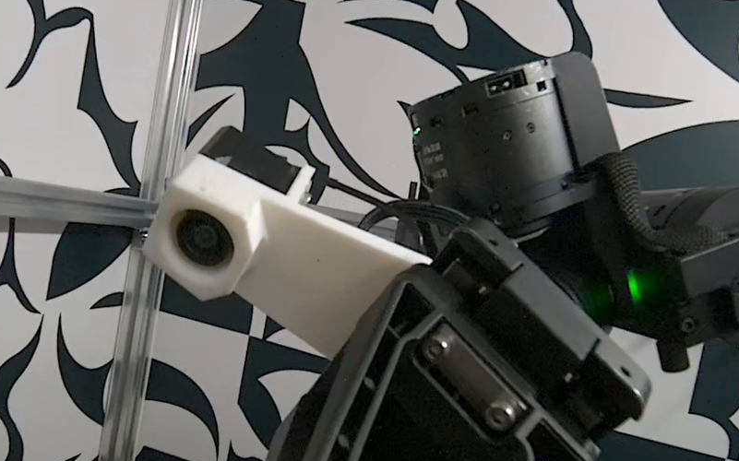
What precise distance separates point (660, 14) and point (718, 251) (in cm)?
54.8

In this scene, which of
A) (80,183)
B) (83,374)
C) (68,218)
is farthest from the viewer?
(83,374)

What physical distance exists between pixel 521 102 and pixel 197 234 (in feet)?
0.397

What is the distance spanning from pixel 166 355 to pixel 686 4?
69.9 cm

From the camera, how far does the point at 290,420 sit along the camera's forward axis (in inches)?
7.24

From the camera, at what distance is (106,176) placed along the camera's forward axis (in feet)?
2.246

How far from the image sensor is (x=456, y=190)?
0.237 metres

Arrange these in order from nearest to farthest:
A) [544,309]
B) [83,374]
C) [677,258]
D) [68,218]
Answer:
1. [544,309]
2. [677,258]
3. [68,218]
4. [83,374]

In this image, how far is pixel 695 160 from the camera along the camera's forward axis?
69.1 centimetres

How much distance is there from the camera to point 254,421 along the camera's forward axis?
752 mm

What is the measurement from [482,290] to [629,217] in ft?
0.325

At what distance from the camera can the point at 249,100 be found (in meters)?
0.773

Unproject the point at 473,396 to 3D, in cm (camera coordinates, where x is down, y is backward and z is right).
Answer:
(4.0, -15.8, 2.6)

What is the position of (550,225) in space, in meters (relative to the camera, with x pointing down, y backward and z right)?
(-0.001, -0.243, 0.067)

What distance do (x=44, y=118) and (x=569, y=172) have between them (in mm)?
515

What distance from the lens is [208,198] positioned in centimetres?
18.1

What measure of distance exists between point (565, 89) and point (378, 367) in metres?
0.138

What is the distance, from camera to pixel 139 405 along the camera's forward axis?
0.776 meters

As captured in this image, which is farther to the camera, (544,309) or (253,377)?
(253,377)

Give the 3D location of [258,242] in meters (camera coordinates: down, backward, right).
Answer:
(0.004, -0.190, -0.035)

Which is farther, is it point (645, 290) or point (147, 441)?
point (147, 441)

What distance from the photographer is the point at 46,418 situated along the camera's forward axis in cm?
64.1

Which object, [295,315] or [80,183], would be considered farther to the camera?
[80,183]
